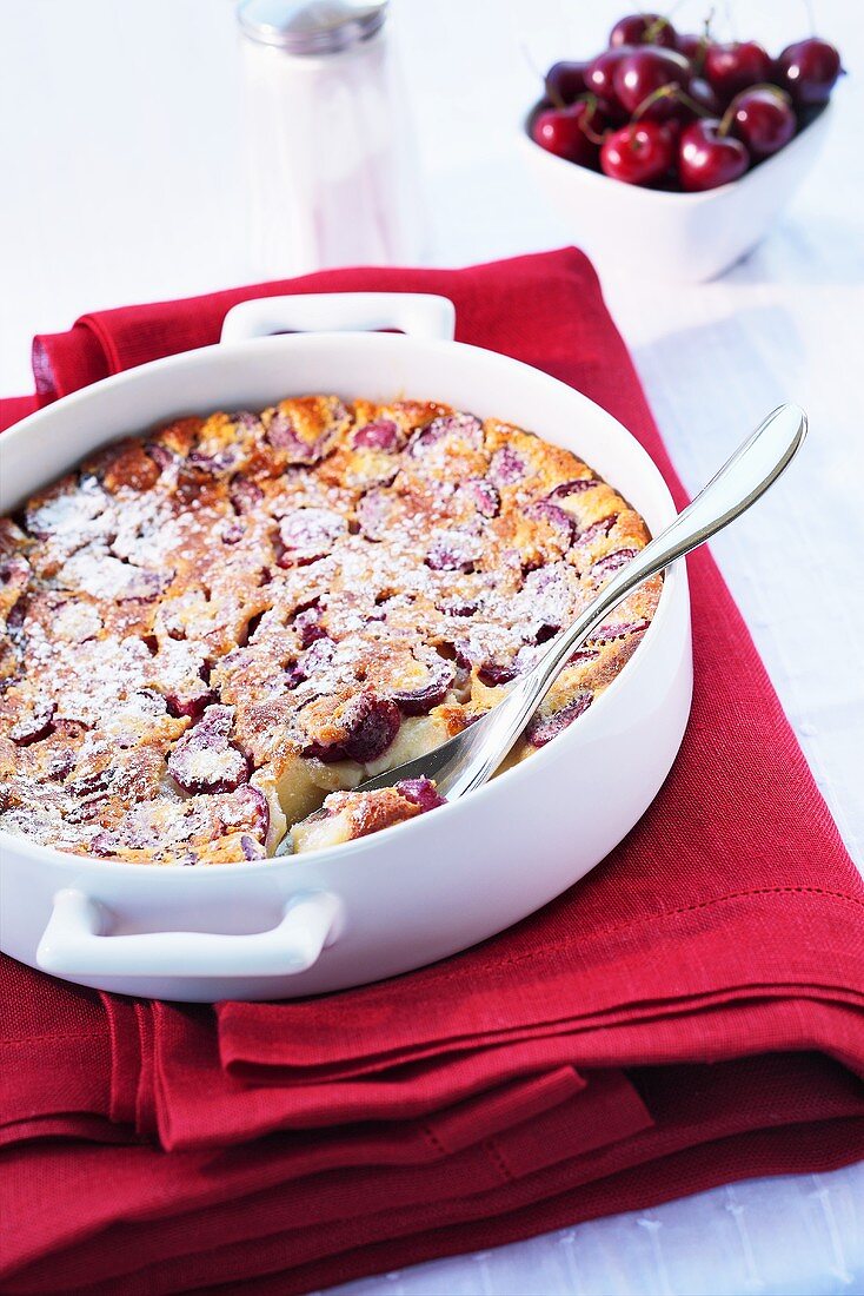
From the lens, the white bowl of cherries located at column 679, row 145 is about 0.836 m away.
The camera depth at the baked cherry located at column 361, row 729 is 0.645 m.
The silver spoon sits 0.636 m from the camera.
The straight-line distance between the white bowl of cherries located at column 679, row 145 and the fresh red cherry located at column 649, row 78 is 0.028 m.
The baking dish handle located at column 184, row 949 appears at a camera distance of 0.564 m.
Between the baked cherry located at column 361, row 729 and the baking dish handle located at column 184, row 949, the distance is 0.106 m.
Checking the spot at pixel column 836, row 725 against the white ceramic bowl located at column 672, row 216, the one with less depth is the spot at pixel column 836, row 725.
Relative to the camera, the fresh red cherry located at column 649, row 78 sits at a depth of 0.831 m.
